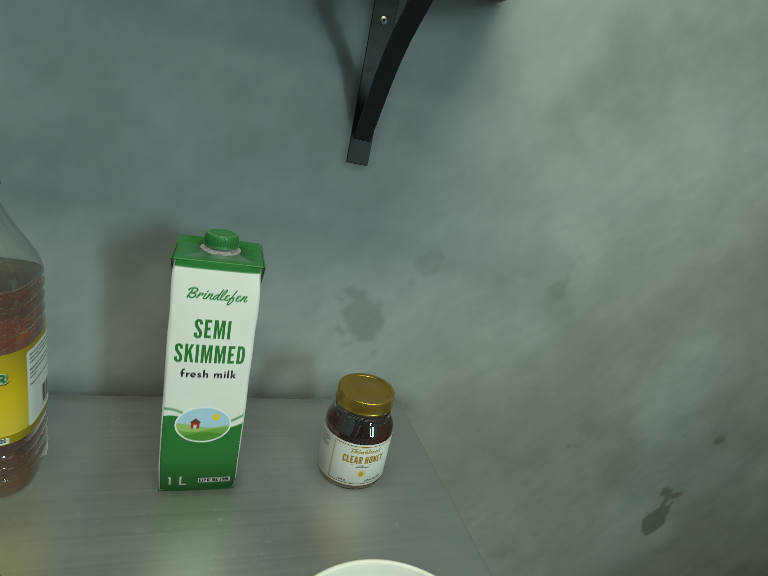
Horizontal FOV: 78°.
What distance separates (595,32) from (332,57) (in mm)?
305

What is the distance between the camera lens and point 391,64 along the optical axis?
43.8 centimetres

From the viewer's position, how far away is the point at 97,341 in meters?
0.51

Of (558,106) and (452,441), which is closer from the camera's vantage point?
(558,106)

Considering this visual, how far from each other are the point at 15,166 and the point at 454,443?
62.6 centimetres

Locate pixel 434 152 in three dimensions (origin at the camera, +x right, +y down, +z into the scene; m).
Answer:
(0.057, -0.154, 0.539)

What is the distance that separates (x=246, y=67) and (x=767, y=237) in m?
0.79

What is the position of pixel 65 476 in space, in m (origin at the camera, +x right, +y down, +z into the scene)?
(-0.282, 0.167, 0.421)

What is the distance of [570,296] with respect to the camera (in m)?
0.67

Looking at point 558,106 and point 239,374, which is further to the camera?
point 558,106

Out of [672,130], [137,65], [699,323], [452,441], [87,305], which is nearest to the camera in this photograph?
[137,65]

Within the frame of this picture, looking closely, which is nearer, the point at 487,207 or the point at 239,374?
the point at 239,374

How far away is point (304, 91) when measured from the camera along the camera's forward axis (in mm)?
479

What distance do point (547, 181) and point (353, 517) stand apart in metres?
0.44

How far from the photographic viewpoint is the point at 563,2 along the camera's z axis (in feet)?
1.70

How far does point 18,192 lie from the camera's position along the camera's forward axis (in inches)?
17.41

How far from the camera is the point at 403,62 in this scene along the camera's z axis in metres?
0.49

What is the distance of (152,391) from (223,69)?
1.183ft

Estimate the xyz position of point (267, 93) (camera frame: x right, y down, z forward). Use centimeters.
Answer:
(-11.5, -19.2, 47.0)

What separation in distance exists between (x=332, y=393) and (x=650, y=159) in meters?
0.52

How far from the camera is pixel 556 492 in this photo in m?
0.82

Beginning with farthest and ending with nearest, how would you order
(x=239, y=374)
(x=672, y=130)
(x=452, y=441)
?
(x=452, y=441)
(x=672, y=130)
(x=239, y=374)

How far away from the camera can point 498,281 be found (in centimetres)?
62.8
